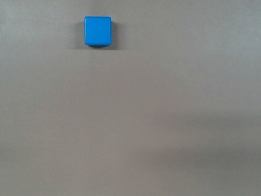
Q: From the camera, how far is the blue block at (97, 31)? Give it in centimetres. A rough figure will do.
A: Approximately 46 centimetres
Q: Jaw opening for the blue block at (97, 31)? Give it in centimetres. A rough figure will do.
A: Approximately 5 centimetres
